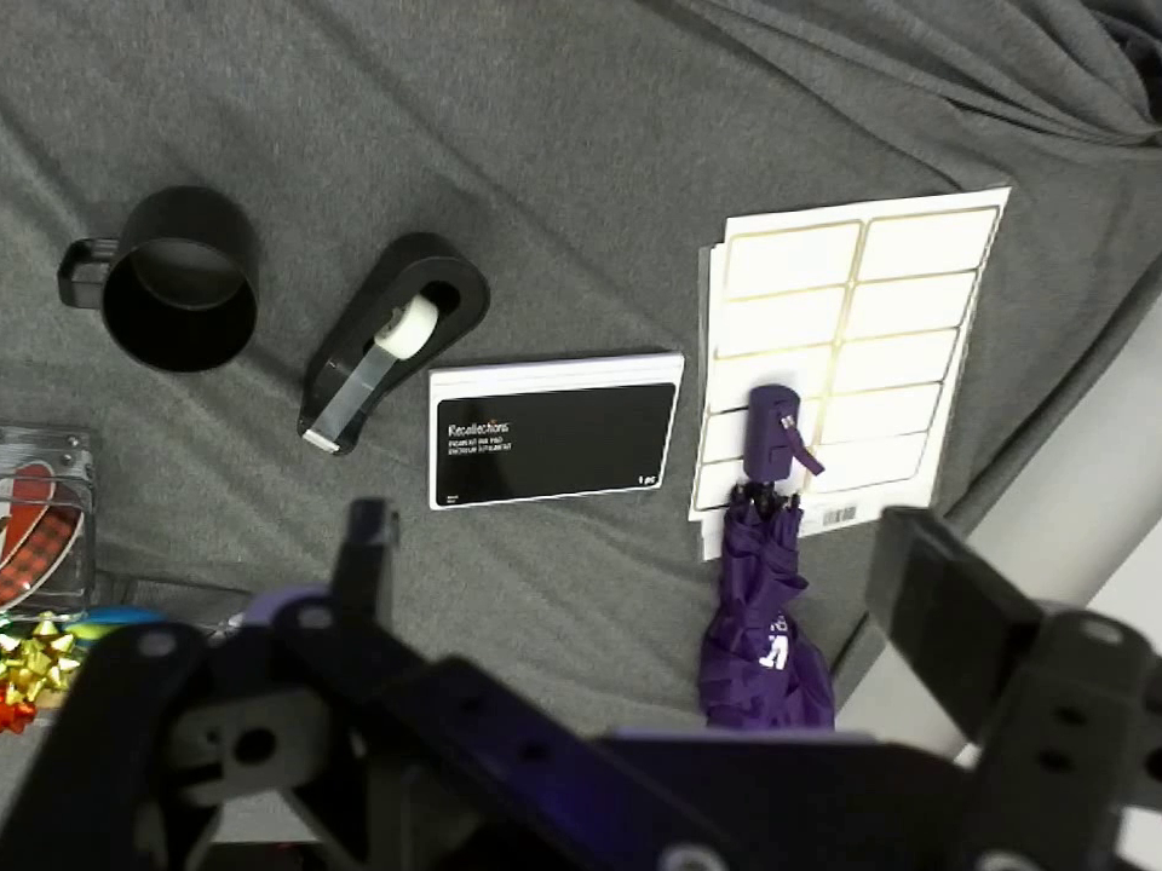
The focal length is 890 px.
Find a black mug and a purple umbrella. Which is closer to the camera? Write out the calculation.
Black mug: pixel (164, 276), depth ~ 56.2 cm
Purple umbrella: pixel (765, 687), depth ~ 86.1 cm
Depths: 56.2 < 86.1
Answer: black mug
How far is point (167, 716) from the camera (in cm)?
9.6
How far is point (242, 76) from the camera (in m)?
0.515
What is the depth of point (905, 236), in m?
0.661
